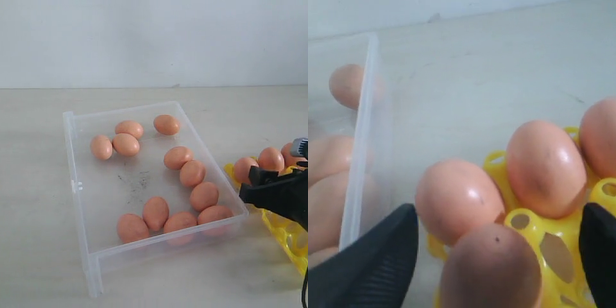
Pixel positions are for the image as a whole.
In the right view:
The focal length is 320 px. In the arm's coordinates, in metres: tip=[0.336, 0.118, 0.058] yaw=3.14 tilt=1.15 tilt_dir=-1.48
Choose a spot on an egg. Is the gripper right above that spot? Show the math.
Egg: pixel (490, 270)
Going straight down, the gripper lands at: (526, 295)
Offset right in the picture ~ -0.002 m
Offset up in the picture ~ -0.021 m (measured in the arm's xy plane; from this camera angle, the point appears above the landing spot)
Picture right, in the arm's axes = (cos(yaw), sin(yaw)) = (cos(3.14), sin(3.14)) = (-1.000, 0.002)
Picture up, in the arm's axes = (-sin(yaw), cos(yaw)) = (-0.002, -1.000)
Move = offset right * picture right + offset up * picture up = -0.002 * (-1.000, 0.002) + (-0.021) * (-0.002, -1.000) = (0.002, 0.021) m
Goal = tip + move = (0.336, 0.118) + (0.002, 0.021) = (0.338, 0.139) m
Distance to move = sqrt(0.002**2 + 0.021**2) = 0.021 m
Lined up (within 0.02 m)? 0.021 >= 0.02, so no
